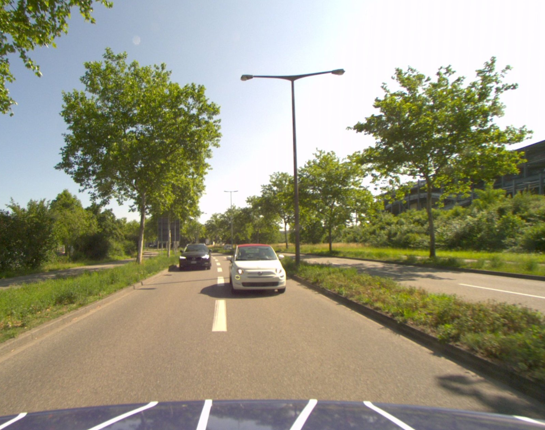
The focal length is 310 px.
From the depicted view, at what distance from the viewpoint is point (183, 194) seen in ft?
95.2

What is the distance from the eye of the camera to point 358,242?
62.7m

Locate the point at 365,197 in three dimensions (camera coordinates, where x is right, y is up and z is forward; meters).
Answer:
(8.95, 1.61, 34.62)

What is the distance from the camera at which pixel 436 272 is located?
16.5m

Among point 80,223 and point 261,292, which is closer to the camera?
point 261,292

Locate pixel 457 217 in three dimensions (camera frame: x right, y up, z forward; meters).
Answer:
(23.36, -0.68, 46.95)

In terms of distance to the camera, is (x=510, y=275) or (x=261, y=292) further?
(x=510, y=275)

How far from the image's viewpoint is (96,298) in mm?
7719

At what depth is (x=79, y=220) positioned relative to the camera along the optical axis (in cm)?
2429

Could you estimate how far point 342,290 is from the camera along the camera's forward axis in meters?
9.07

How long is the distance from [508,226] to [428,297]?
28396mm

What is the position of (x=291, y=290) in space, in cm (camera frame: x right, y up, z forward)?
(53, -254, 1055)

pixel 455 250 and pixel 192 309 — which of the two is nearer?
pixel 192 309

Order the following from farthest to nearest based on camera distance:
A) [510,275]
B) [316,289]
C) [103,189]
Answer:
1. [103,189]
2. [510,275]
3. [316,289]

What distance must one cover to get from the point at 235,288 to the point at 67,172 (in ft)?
47.4

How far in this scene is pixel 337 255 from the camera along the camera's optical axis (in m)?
30.6

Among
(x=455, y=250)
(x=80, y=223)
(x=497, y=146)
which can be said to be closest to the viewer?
(x=497, y=146)

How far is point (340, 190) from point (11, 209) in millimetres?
29724

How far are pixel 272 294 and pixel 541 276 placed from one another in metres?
9.79

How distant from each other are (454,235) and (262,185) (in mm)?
26663

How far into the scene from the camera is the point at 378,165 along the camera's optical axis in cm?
2534

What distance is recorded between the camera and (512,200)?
37.6 meters

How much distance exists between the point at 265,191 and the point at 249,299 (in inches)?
1732
